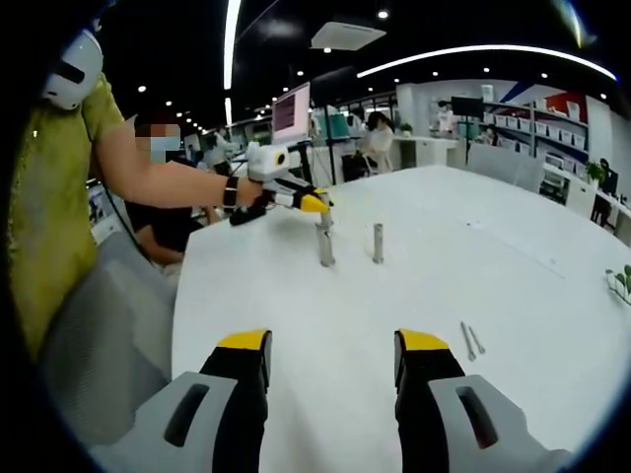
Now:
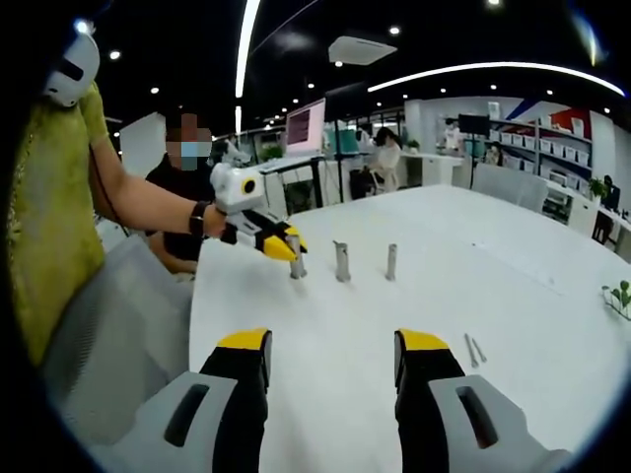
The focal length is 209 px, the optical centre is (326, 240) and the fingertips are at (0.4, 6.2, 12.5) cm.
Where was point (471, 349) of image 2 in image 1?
[468, 338]
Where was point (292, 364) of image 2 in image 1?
[290, 354]
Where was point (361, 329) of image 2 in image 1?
[347, 317]
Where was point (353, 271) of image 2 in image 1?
[340, 254]
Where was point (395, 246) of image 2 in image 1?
[381, 226]
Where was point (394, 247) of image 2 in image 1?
[380, 227]
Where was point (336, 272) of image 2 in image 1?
[320, 256]
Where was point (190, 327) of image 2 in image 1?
[174, 320]
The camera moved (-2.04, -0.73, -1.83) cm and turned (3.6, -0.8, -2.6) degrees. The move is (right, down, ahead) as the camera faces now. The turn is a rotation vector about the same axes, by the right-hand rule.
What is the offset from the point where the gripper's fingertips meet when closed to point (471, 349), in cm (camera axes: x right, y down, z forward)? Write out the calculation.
In image 1: (468, 338)
Lens distortion: too large to triangulate
Depth by eye: about 18.3 cm
Right of the camera: about 17.8 cm
Down from the camera: about 13.3 cm
From the fingertips = (right, down, depth) - fingertips = (17.8, 13.3, 18.3) - (0.4, 6.2, 12.5) = (17.4, 7.1, 5.8) cm
Between the fingers? no
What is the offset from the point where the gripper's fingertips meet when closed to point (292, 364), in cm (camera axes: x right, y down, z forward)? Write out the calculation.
In image 1: (290, 354)
Lens distortion: too large to triangulate
Depth by eye: about 20.8 cm
Right of the camera: about -3.9 cm
Down from the camera: about 14.3 cm
From the fingertips = (right, down, depth) - fingertips = (-3.9, 14.3, 20.8) - (0.4, 6.2, 12.5) = (-4.3, 8.1, 8.3) cm
Between the fingers? no
